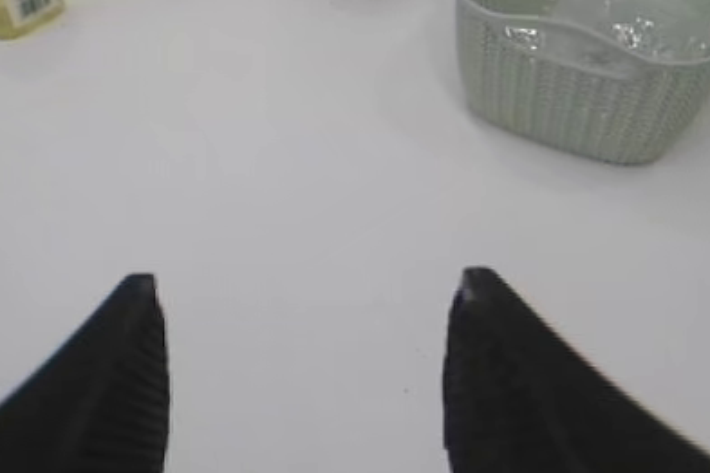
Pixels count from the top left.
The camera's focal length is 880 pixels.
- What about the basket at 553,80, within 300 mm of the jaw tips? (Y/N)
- N.
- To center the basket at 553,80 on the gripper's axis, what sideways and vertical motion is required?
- Right: 140 mm, then down: 109 mm.
